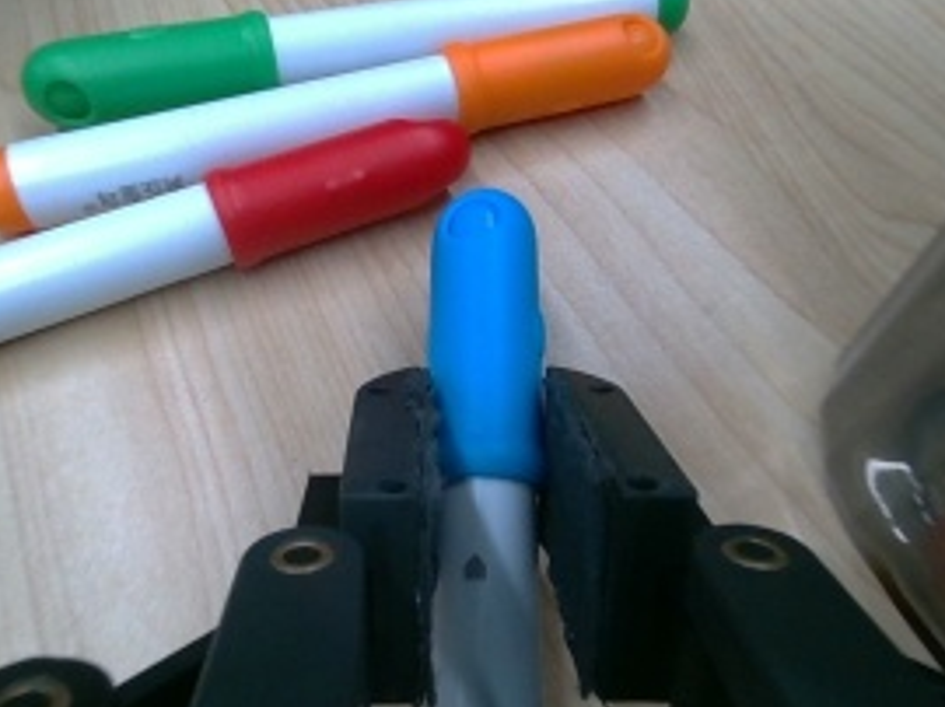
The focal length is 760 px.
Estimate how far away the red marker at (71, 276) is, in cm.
12.2
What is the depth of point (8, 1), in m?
0.170
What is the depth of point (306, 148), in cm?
13.4
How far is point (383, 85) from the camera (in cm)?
14.0
